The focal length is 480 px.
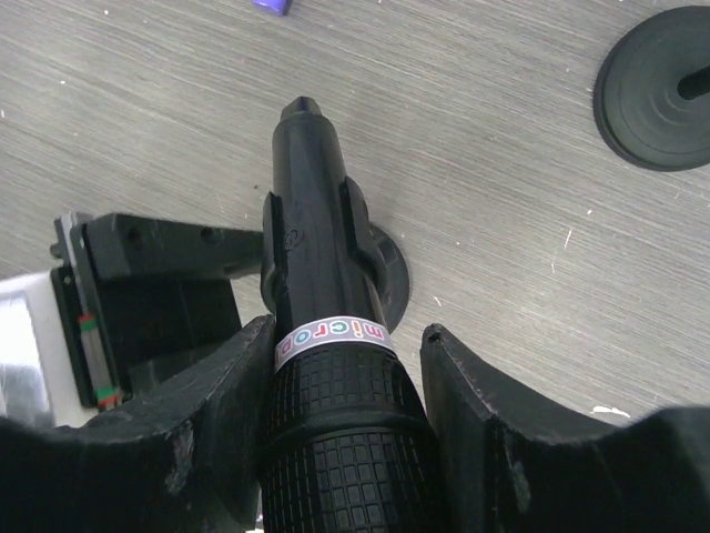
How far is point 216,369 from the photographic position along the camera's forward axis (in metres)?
0.101

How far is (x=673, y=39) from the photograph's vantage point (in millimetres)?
329

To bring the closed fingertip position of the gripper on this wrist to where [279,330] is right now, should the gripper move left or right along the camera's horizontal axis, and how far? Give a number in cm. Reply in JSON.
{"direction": "left", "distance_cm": 2.1}

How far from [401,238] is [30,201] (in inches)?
13.72

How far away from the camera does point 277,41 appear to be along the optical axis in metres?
0.388

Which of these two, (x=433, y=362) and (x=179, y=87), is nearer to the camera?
(x=433, y=362)

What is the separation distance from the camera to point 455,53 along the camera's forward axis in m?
0.368

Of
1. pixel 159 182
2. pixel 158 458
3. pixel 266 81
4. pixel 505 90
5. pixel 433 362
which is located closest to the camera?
pixel 158 458

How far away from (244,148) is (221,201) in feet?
0.165

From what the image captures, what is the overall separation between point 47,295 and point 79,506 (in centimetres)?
13.4

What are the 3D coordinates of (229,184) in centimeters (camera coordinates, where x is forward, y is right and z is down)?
(41.5, -10.8, -7.0)

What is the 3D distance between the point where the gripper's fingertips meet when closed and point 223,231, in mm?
78

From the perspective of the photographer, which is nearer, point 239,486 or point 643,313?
point 239,486

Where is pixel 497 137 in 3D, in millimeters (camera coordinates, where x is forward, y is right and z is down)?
(373, 111, -101)

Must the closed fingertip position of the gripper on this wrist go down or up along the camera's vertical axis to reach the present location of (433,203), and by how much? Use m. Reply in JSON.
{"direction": "up", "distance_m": 0.071}

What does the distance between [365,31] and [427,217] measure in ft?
0.503

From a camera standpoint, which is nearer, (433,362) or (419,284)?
(433,362)

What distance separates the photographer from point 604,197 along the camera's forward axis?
36.7cm

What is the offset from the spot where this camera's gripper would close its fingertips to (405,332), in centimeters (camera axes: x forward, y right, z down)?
(26.2, 4.5, 3.7)

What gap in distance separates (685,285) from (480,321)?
158 mm

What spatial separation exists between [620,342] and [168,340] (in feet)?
1.154

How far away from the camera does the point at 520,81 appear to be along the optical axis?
36.4 centimetres

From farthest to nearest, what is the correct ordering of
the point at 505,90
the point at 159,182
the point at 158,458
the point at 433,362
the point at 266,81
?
the point at 159,182 > the point at 266,81 > the point at 505,90 > the point at 433,362 > the point at 158,458

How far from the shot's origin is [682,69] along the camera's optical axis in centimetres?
32.9

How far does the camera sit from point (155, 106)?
414mm

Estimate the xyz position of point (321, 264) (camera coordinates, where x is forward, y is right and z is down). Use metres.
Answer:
(0.153, -0.011, 0.000)

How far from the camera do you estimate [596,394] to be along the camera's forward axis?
39.3cm
